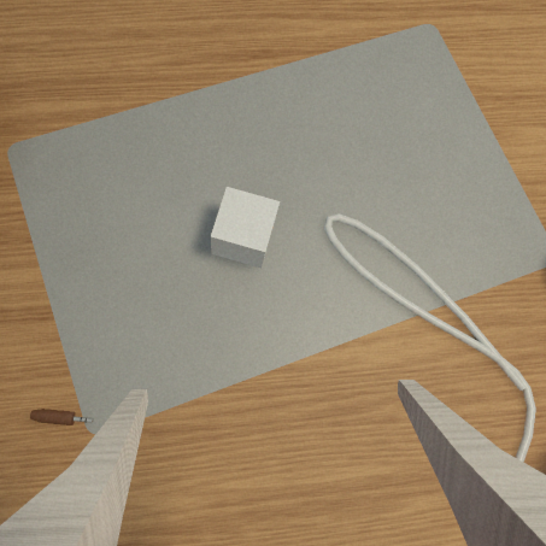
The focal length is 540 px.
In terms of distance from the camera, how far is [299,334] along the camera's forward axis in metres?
0.414

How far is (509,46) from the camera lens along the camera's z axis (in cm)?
50.7

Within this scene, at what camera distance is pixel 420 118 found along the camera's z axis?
0.477 meters

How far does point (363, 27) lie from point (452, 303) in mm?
266

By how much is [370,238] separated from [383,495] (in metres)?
0.197

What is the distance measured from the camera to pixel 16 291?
0.403m

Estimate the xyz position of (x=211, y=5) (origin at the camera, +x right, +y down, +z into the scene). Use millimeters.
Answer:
(-56, -244, 490)

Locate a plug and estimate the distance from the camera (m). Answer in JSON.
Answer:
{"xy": [57, 417], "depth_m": 0.372}

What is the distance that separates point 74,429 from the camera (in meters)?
0.380

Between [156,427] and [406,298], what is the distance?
21.7 cm

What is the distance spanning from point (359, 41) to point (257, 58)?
0.096 m

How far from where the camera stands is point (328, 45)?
1.607 ft

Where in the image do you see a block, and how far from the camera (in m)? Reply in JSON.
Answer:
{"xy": [244, 227], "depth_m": 0.390}

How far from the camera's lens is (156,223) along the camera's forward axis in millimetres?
428

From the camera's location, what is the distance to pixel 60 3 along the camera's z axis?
47.7cm

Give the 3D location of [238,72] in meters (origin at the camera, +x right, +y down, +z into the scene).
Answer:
(-0.031, -0.176, 0.473)
